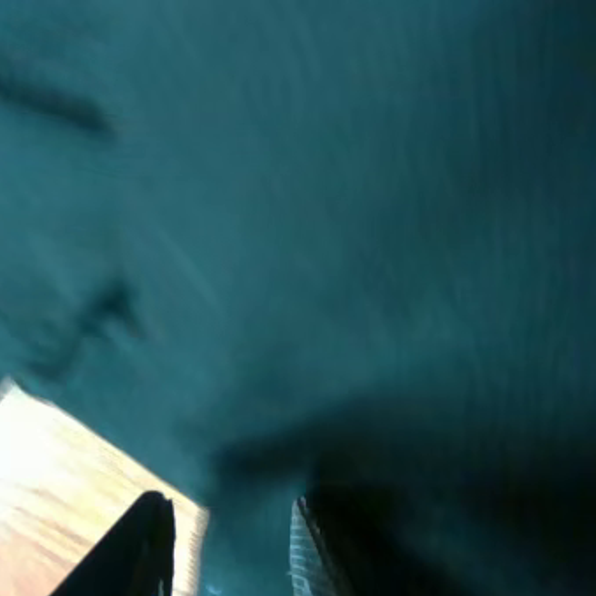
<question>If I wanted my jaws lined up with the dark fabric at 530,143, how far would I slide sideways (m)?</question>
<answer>Right 0.045 metres.</answer>
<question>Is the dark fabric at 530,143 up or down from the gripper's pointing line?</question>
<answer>Up.</answer>
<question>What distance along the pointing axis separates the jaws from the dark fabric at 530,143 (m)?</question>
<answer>0.017 metres.</answer>
